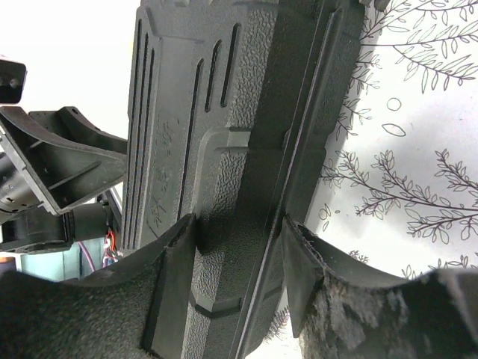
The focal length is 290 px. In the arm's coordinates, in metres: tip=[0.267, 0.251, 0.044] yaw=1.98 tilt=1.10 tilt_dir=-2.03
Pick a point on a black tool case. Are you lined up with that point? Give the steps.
Black tool case: pixel (240, 82)
Spot straight below the gripper: (300, 207)
Gap right in the image ≈ 0.024 m, ignoring height (the point only appears left of the landing spot because of the viewpoint)
Gap up in the image ≈ 0.062 m
Image right, in the arm's axes = (cos(yaw), sin(yaw)) = (cos(1.98), sin(1.98)) = (-0.398, 0.917)
Image up, in the arm's axes = (-sin(yaw), cos(yaw)) = (-0.917, -0.398)
Move = gap right × image right + gap up × image up = 0.024 × (-0.398, 0.917) + 0.062 × (-0.917, -0.398) = (-0.066, -0.003) m
Target = tip + move = (0.267, 0.251) + (-0.066, -0.003) = (0.201, 0.248) m
Length of the move = √((-0.066)² + (-0.003)²) = 0.066 m
Lined up (within 0.02 m)? 0.066 ≥ 0.02, so no
